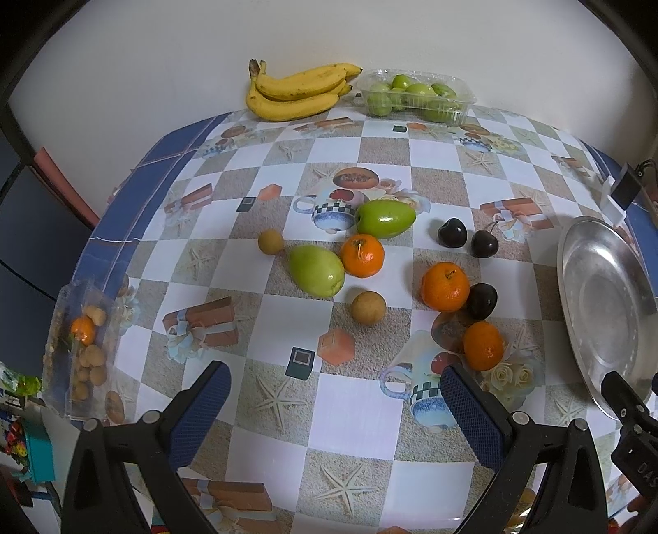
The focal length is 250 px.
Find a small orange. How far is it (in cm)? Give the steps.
Location: (362, 253)
Edge pixels: (354, 235), (371, 275)
Size in the image = √((371 − 354)² + (275 − 235)²) = 43 px
True size ≈ 3.6 cm
Distance from the camera = focal length × true size ÷ size in the image = 250 × 3.6 ÷ 43 = 20.9 cm
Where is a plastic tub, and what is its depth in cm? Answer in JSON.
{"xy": [396, 104], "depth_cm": 30.9}
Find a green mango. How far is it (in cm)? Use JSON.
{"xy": [385, 217], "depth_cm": 20.7}
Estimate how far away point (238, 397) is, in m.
0.19
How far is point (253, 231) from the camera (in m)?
0.26
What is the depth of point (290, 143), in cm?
32.6
